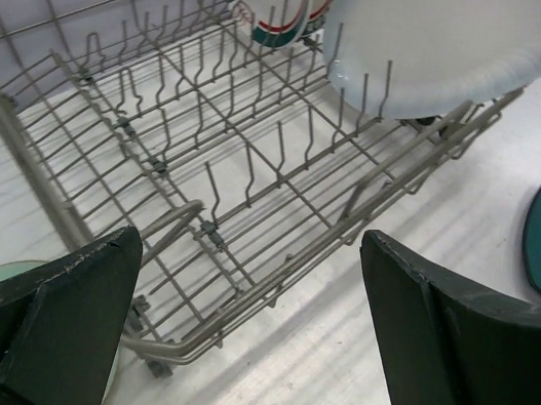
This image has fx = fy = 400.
The distance from the fingertips to the rack @ 181,129 is 41.5cm.
I need to move sideways to line up with the white plate @ 472,19, and the move is 22.4cm to the right.
The forward distance from the fingertips along the approach axis to the white plate @ 472,19 is 32.7cm.
